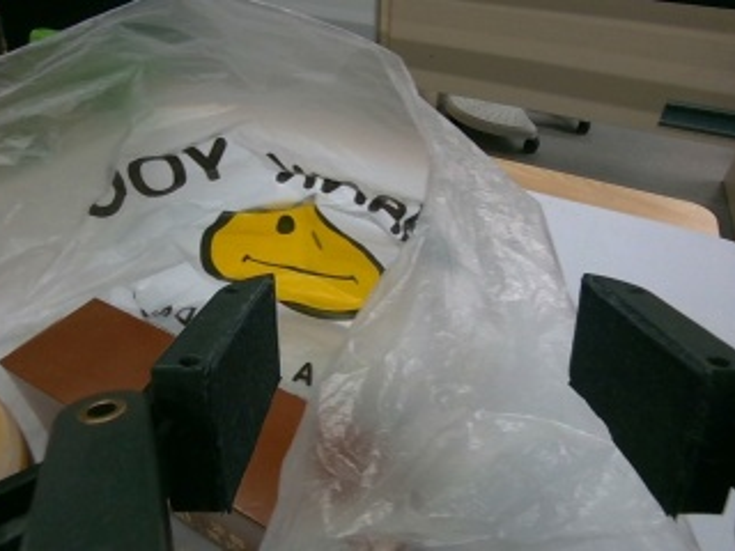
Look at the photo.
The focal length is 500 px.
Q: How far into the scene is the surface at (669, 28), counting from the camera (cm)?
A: 114.6
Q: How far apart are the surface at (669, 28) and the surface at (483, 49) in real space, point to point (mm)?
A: 452
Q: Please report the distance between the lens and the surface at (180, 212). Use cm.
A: 25.8
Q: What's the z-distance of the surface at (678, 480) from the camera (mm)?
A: 70
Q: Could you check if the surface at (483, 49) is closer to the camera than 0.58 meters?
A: no
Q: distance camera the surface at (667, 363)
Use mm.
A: 72
